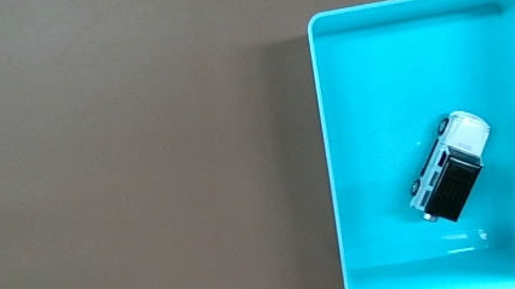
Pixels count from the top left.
Question: From this photo, how wide is the jeep in millimeters? Number only.
Answer: 61

Question: Longest visible extent of the jeep in millimeters? Number only.
Answer: 130

Question: Find the distance between the jeep and the camera. I need it in millimeters. Number only.
Answer: 528

